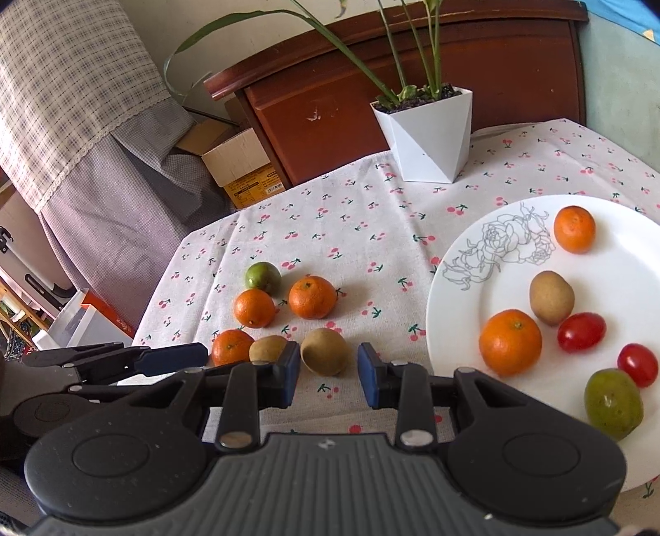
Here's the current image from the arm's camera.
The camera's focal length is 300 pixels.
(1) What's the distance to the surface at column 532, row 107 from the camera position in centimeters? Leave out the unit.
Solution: 28.6
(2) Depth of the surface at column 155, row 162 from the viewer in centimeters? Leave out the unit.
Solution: 41.7
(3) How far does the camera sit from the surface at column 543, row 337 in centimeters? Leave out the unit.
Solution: 13.3
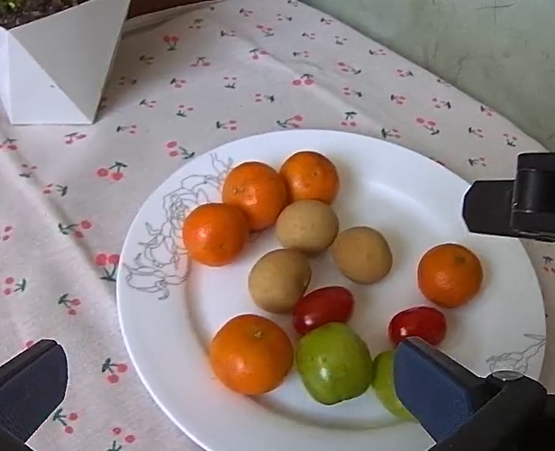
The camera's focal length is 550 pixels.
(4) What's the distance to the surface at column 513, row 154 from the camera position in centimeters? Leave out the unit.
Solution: 34.7
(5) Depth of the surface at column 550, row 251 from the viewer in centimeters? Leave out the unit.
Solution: 29.6
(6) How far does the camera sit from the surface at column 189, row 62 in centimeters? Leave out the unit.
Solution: 38.9
